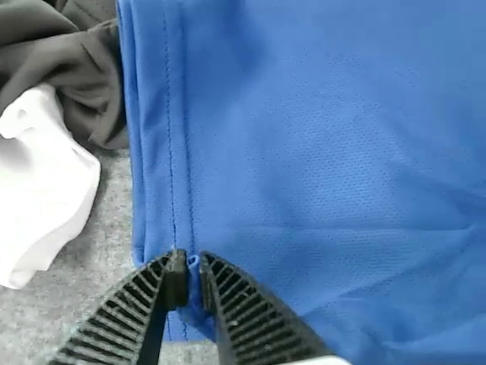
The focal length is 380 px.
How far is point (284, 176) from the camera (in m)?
0.15
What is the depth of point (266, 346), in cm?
8.5
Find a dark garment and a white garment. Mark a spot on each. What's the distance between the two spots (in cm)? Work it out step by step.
Dark garment: at (29, 45), depth: about 15.3 cm
White garment: at (23, 185), depth: about 16.8 cm
Difference across the image: about 5.6 cm
Depth difference = 16.8 - 15.3 = 1.5 cm
Total distance = sqrt(difference across the image^2 + depth difference^2) = sqrt(5.6^2 + 1.5^2) = 5.8 cm
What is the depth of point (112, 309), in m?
0.10
